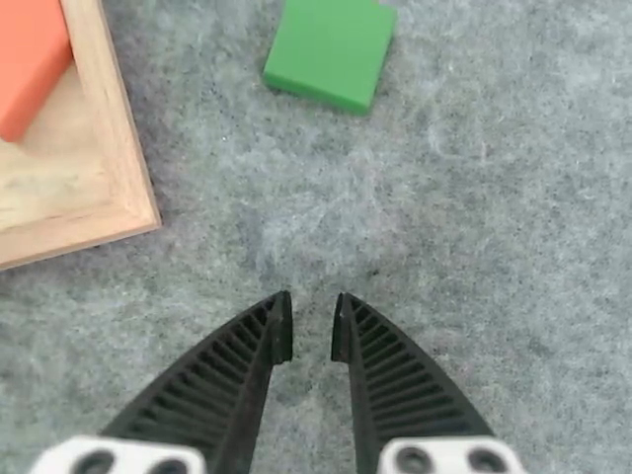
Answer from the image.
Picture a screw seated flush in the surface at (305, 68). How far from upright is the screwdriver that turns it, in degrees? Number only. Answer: 5
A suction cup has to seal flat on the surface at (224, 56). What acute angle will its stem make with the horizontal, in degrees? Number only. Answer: 90
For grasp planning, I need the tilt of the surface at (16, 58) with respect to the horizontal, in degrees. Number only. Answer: 1
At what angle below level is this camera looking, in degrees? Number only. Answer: 81
